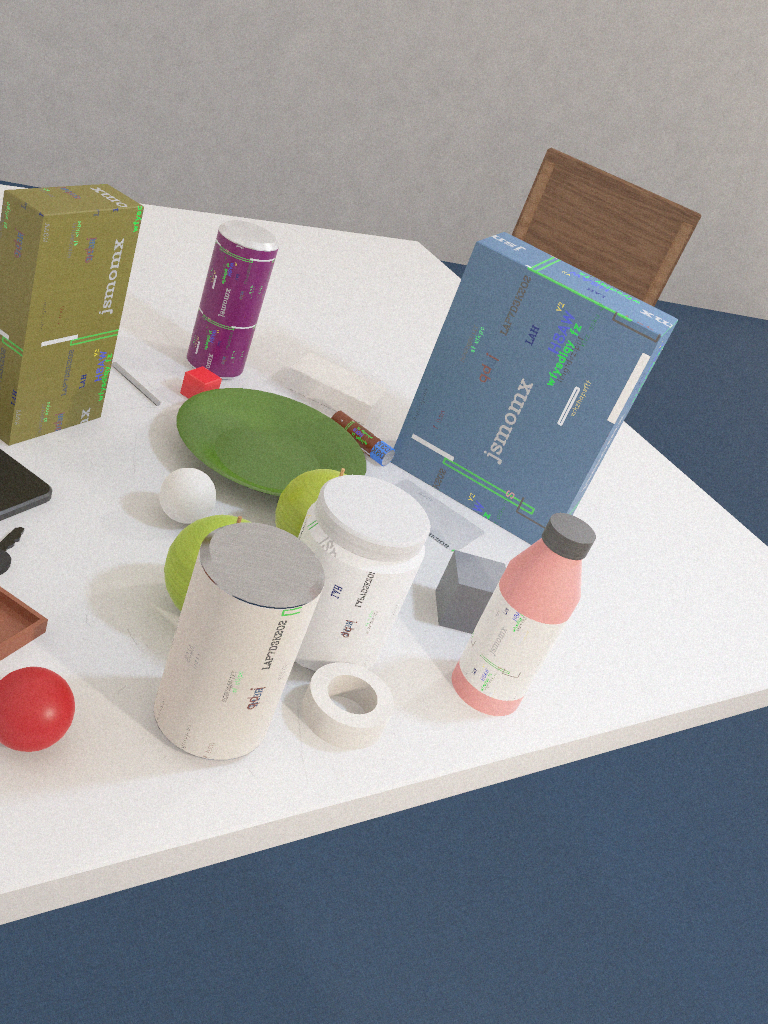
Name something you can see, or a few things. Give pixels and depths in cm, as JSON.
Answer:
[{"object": "can", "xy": [236, 639], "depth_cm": 48.9}, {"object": "battery", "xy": [366, 439], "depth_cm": 86.5}]

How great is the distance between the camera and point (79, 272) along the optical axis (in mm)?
671

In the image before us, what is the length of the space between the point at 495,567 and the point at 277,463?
8.09 inches

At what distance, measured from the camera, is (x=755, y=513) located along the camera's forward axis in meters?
3.21

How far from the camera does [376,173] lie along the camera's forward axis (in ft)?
12.74

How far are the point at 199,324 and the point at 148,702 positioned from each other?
41.6cm

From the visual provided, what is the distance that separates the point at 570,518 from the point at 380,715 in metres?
0.17

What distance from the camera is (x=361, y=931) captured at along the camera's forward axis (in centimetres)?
148.8

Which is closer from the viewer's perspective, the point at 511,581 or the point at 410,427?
the point at 511,581

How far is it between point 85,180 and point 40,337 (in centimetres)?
309.3

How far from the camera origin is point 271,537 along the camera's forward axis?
1.697ft

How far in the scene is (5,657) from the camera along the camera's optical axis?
0.55 metres

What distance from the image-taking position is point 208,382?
0.84 meters

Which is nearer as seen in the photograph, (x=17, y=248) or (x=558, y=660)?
(x=17, y=248)

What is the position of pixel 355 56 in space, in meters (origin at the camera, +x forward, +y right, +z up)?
(3.562, -0.103, 1.651)

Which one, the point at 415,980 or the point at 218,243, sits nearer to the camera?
the point at 218,243

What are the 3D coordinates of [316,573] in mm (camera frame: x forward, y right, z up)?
(505, -35, -32)

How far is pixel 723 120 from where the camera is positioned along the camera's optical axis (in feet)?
14.35
